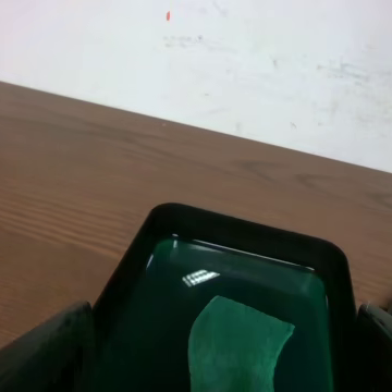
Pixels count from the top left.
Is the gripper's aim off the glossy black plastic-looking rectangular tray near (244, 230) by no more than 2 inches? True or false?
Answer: false
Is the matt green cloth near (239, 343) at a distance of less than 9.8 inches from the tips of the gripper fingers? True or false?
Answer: true
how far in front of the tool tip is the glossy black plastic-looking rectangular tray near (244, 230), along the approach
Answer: 9.0 inches
